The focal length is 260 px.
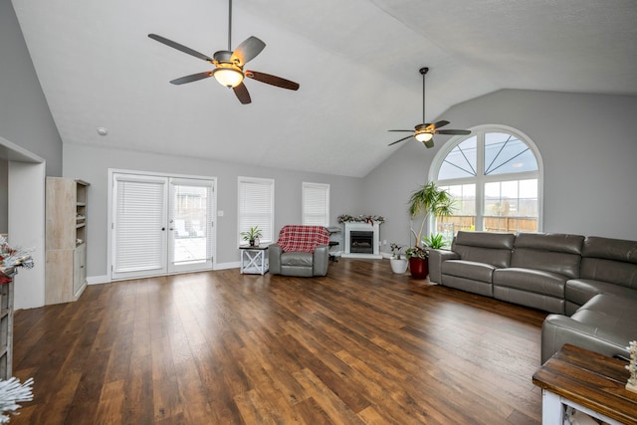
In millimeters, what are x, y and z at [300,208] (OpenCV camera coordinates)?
(-487, -105, 6758)

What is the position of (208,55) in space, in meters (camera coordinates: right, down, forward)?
(-1.43, -2.05, 3.34)

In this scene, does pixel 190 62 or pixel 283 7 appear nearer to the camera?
pixel 283 7

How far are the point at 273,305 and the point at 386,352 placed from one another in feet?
5.56

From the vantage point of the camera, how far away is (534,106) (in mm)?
4531

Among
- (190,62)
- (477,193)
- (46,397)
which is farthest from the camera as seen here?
(477,193)

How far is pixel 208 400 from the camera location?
5.74 ft

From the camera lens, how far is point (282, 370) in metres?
2.07

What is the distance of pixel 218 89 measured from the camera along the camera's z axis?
3898mm

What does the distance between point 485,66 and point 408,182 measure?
3.05 m

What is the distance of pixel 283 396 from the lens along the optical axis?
179 centimetres

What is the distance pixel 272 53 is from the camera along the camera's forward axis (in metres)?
3.42

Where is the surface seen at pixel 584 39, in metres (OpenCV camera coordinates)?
(2.46, -1.60, 2.36)

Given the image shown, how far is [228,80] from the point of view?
242 centimetres

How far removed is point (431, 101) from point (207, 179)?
16.3 ft

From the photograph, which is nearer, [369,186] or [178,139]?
[178,139]

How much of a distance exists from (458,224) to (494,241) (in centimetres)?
149

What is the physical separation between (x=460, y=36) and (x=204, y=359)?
4.30 metres

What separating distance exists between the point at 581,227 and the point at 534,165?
49.4 inches

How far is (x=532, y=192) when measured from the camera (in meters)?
4.70

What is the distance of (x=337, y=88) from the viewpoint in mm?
4352

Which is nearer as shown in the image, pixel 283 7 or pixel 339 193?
pixel 283 7

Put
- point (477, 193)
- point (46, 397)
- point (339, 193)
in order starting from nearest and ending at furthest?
1. point (46, 397)
2. point (477, 193)
3. point (339, 193)
